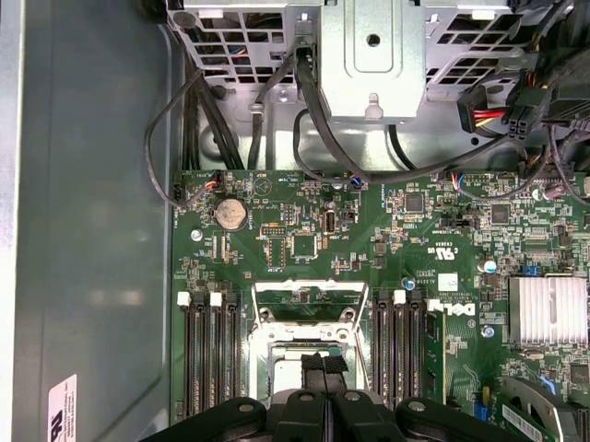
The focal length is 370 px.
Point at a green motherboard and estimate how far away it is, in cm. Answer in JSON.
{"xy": [410, 264], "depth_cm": 24.4}
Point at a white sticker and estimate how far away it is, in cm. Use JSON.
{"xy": [62, 395], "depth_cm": 13.3}
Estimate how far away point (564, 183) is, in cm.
23.8
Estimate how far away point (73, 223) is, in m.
0.14
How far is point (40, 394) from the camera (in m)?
0.12
